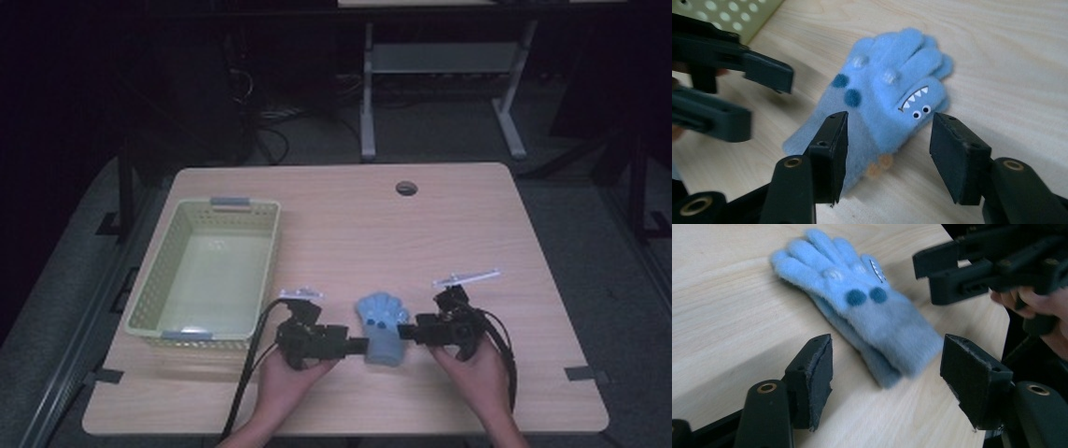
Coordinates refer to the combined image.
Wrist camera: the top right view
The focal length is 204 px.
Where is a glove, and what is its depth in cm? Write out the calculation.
Pixel: (892, 93)
Opposite edges: (835, 78), (913, 133)
Span in pixels = √((913 - 835)² + (133 - 78)²) = 95 px
Actual span ≈ 7.0 cm
Depth = focal length × actual span / span in pixels = 204 × 7.0 / 95 = 15.0 cm
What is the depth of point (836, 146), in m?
0.07
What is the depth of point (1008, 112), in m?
0.13
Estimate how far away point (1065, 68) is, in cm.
12.4
